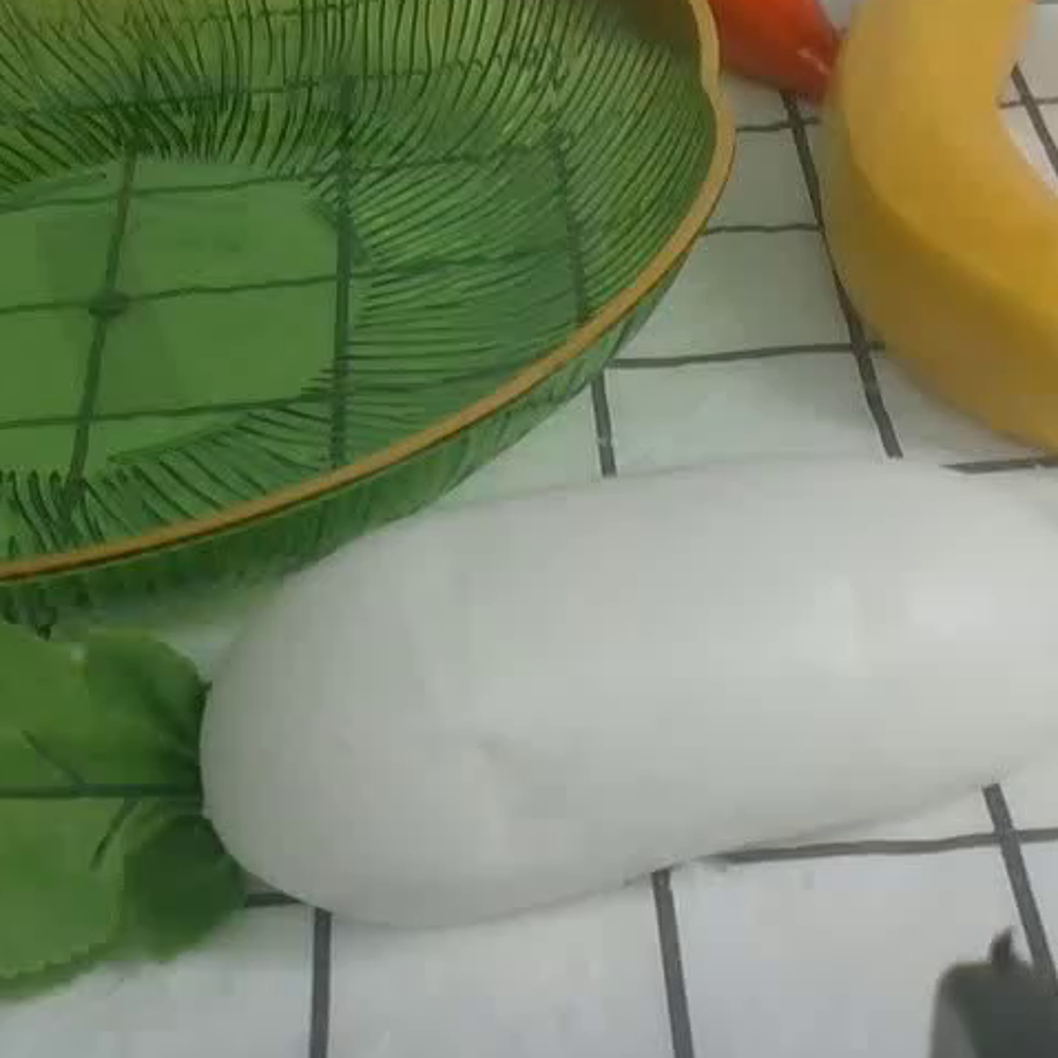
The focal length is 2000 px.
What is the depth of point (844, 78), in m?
0.38
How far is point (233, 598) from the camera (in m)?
0.33
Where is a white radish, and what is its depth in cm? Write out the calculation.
Location: (629, 673)
Edges: (610, 480), (699, 855)
Apparent size = √((699 - 610)² + (855 - 480)²) = 385 px
Physical size ≈ 5.1 cm
Distance = focal length · physical size / apparent size = 2000 · 5.1 / 385 = 26.5 cm
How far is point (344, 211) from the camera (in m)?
0.42
